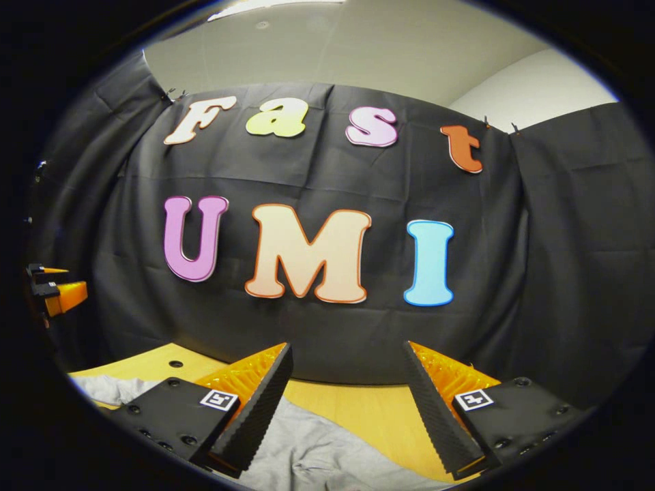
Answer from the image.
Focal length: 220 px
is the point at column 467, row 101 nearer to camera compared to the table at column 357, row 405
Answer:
no
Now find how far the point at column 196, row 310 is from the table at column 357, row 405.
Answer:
24 in
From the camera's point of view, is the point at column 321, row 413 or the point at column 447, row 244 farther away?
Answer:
the point at column 447, row 244
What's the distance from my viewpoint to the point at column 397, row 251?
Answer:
26 in
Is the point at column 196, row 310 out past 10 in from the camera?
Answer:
yes
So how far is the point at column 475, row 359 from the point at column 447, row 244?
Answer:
20 in
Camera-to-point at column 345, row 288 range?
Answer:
25 in
